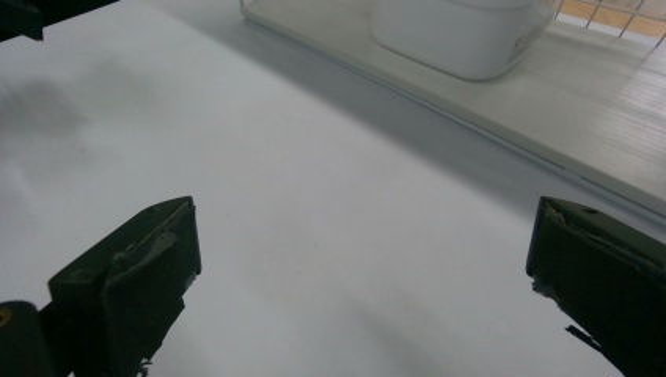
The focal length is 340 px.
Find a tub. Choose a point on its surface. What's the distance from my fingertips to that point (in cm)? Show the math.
Where the fingertips would meet: at (359, 208), depth ~ 11.2 cm
Tub: at (462, 36), depth ~ 22.3 cm
Ahead = object depth - fingertip depth = 22.3 - 11.2 = 11.1 cm
Right of the fingertips ~ 7.7 cm
Down from the fingertips ~ -10.6 cm
Straight-line distance = sqrt(ahead**2 + right**2 + down**2) = sqrt(11.1**2 + 7.7**2 + (-10.6)**2) = 17.2 cm
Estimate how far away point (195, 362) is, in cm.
15.9
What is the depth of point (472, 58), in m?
0.230
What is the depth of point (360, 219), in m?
0.202
